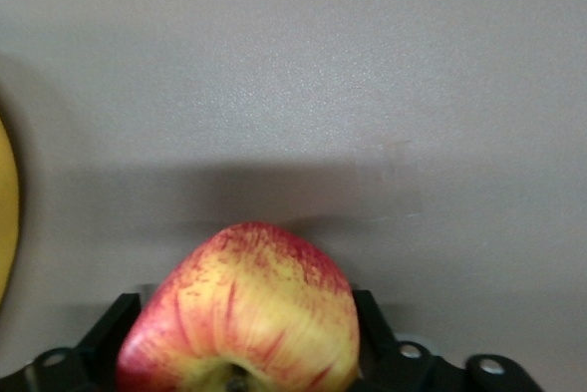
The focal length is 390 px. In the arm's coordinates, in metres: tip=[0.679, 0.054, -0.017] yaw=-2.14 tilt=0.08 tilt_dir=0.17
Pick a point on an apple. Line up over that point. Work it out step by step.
Apple: pixel (250, 313)
Spot straight below the gripper: (247, 302)
Offset right in the picture: about 0.010 m
Offset up in the picture: about 0.025 m (as if seen from straight overhead; perspective puts the point's pixel below the landing spot)
Picture right, in the arm's axes = (cos(yaw), sin(yaw)) = (cos(-2.14), sin(-2.14)) = (-0.539, -0.842)
Picture up, in the arm's axes = (-sin(yaw), cos(yaw)) = (0.842, -0.539)
Move = offset right * picture right + offset up * picture up = 0.010 * (-0.539, -0.842) + 0.025 * (0.842, -0.539) = (0.016, -0.022) m
Goal = tip + move = (0.679, 0.054) + (0.016, -0.022) = (0.695, 0.032) m
Length of the move = sqrt(0.016^2 + (-0.022)^2) = 0.027 m
Lined up to begin with (within 0.02 m)? 0.027 >= 0.02, so no
